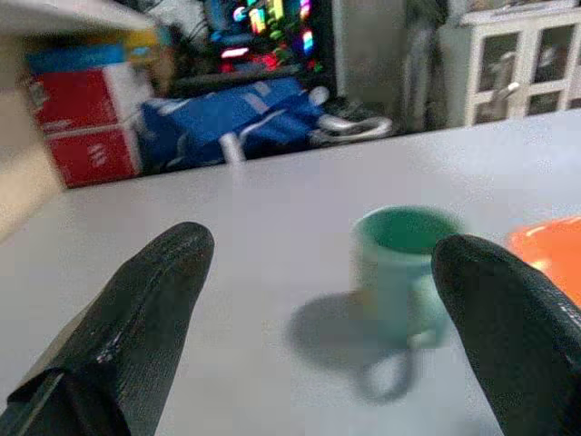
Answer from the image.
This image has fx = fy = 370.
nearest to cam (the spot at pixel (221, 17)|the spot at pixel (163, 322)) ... The spot at pixel (163, 322)
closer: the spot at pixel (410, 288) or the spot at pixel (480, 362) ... The spot at pixel (480, 362)
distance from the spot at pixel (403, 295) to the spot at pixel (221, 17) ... 47.5 inches
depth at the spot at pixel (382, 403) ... 9.0 inches
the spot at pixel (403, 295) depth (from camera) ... 10.0 inches
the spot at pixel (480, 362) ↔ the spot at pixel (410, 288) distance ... 6.7 inches
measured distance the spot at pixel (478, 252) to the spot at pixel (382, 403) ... 7.2 inches
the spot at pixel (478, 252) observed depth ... 3.3 inches
